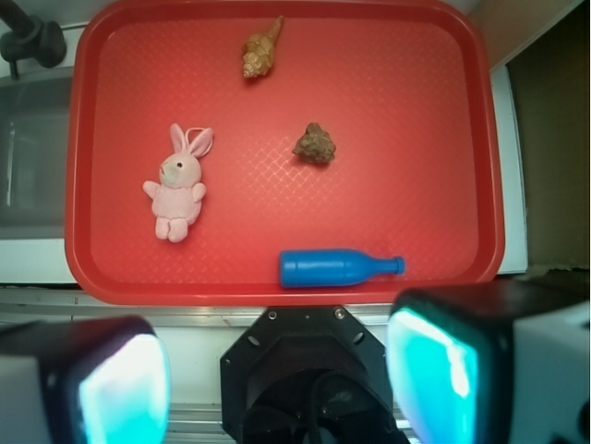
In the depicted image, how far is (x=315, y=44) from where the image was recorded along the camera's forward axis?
0.288 meters

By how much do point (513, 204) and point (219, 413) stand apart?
34.4 centimetres

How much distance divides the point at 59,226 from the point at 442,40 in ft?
1.382

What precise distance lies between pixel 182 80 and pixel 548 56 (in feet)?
1.125

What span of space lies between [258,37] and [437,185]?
0.701 ft

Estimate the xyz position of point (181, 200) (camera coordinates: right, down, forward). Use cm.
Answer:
(-8.1, -2.1, 24.8)

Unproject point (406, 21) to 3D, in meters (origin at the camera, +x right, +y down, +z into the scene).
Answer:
(0.128, -0.208, 0.294)

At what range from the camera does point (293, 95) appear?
0.284m

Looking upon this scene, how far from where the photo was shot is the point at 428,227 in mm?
281

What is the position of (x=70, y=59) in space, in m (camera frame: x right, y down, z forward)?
(-0.211, -0.168, 0.285)

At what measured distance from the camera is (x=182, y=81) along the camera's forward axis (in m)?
0.280

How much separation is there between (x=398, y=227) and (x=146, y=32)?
0.305 metres

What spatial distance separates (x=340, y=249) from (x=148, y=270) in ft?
0.562

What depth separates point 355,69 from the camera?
0.946ft

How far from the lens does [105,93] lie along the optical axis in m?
0.277

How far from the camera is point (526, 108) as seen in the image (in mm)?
286

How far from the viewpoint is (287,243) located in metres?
0.275

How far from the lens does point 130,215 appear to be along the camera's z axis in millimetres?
271
